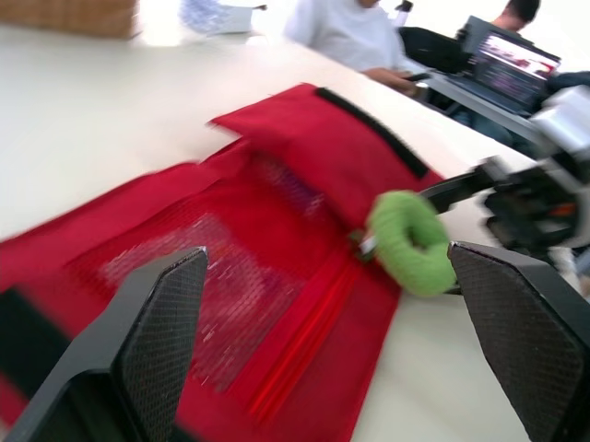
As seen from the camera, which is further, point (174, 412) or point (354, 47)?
point (354, 47)

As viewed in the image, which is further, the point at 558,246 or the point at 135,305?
the point at 558,246

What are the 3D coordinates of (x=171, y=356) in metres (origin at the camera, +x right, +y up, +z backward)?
(-0.026, -0.028, -0.075)

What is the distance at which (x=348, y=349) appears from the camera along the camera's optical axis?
190 mm

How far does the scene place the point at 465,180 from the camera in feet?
0.873

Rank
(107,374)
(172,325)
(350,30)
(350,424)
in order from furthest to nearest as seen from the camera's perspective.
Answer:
(350,30), (350,424), (172,325), (107,374)

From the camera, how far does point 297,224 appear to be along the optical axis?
0.828ft

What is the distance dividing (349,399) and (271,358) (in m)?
0.042

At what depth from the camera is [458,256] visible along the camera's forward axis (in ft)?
0.331

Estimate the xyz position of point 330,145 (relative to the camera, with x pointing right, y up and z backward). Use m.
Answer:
(0.026, 0.055, -0.266)

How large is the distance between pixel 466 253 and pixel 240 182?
188 millimetres

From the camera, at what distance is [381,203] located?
237 millimetres

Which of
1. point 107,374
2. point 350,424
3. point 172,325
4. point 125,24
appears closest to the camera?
point 107,374

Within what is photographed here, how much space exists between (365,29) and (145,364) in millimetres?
1216

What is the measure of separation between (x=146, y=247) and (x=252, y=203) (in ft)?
0.271

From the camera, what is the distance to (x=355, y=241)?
25.0 centimetres

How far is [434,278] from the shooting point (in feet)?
0.721

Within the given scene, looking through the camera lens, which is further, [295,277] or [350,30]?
[350,30]

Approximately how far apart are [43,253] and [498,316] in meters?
0.185

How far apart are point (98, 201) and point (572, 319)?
0.714 feet

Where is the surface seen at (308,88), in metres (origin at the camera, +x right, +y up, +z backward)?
(0.012, 0.123, -0.335)

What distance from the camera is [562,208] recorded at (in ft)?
0.753

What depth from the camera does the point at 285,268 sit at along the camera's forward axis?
218mm
